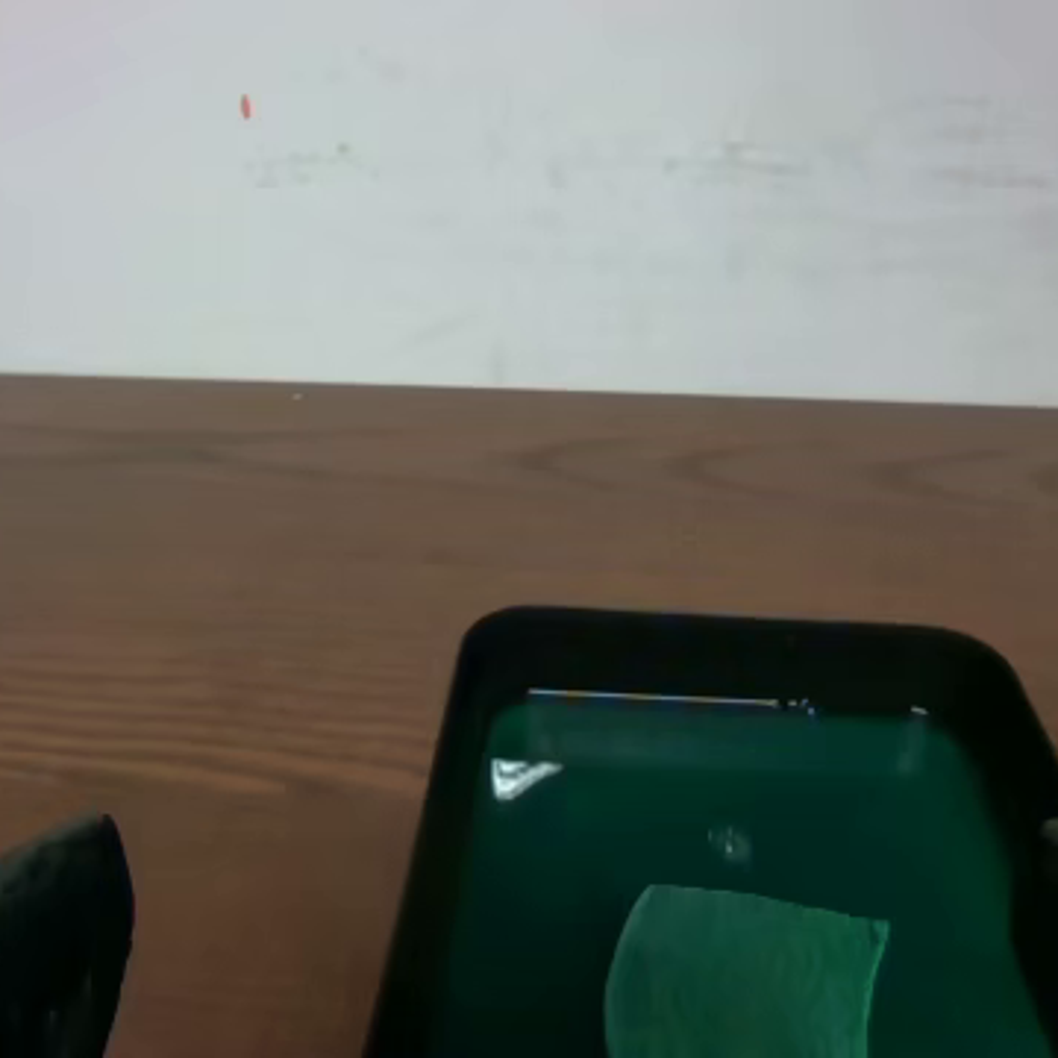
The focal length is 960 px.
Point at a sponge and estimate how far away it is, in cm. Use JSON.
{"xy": [739, 980], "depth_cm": 23.3}
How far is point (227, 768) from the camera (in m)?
0.326
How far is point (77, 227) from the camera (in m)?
0.571
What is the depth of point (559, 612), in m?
0.338
